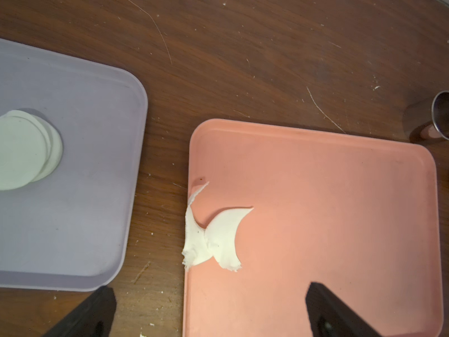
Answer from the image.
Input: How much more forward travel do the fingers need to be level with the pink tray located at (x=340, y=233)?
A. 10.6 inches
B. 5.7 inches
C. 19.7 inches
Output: B. 5.7 inches
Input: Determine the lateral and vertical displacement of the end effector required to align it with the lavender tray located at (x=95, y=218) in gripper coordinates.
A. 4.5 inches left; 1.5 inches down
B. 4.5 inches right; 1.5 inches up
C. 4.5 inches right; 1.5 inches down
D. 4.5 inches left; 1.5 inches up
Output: A. 4.5 inches left; 1.5 inches down
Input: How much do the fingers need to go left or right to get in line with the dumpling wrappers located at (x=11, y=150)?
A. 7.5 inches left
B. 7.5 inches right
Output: A. 7.5 inches left
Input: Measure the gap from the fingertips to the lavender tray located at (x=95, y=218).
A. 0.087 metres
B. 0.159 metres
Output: B. 0.159 metres
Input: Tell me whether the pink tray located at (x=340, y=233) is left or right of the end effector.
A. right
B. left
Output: A. right
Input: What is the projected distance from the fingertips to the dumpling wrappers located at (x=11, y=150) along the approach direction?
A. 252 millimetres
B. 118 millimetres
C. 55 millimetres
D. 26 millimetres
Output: B. 118 millimetres
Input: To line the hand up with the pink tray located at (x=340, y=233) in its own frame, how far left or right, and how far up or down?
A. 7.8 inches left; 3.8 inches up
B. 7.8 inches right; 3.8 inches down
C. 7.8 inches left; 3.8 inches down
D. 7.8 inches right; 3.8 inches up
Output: B. 7.8 inches right; 3.8 inches down
